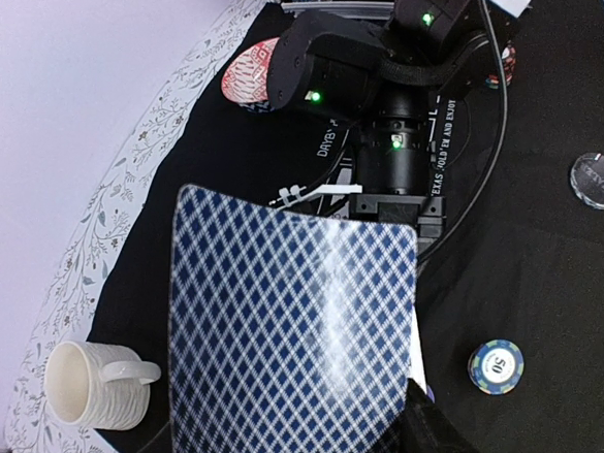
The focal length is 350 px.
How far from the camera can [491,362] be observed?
0.221 metres

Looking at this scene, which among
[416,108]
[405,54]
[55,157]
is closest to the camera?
[405,54]

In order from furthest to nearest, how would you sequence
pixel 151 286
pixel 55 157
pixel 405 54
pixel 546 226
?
pixel 55 157 > pixel 151 286 > pixel 546 226 > pixel 405 54

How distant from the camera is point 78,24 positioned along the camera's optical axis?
15.28 inches

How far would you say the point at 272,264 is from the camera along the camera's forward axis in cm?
7.2

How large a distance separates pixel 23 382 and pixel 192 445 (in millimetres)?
601

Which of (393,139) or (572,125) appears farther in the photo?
(572,125)

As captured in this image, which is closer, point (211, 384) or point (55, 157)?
point (211, 384)

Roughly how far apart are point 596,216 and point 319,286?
33.1cm

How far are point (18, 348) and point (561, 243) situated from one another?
74.7cm

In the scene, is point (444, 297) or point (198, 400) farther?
point (444, 297)

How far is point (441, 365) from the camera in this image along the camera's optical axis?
0.262 m

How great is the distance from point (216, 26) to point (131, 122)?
253 millimetres

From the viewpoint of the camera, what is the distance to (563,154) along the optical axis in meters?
0.289

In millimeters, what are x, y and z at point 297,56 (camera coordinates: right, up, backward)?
(-3, 103, -196)

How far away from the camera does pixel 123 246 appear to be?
17.04 inches

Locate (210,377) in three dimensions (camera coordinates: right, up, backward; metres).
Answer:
(-0.019, -0.031, -0.066)

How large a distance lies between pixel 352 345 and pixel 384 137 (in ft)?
0.636

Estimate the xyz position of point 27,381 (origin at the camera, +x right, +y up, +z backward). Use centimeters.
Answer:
(-44.5, -25.4, -41.4)

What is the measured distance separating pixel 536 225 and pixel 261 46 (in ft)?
1.278

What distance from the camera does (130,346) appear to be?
1.201ft

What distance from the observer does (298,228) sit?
2.93 inches

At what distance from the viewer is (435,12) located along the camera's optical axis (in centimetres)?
18.4
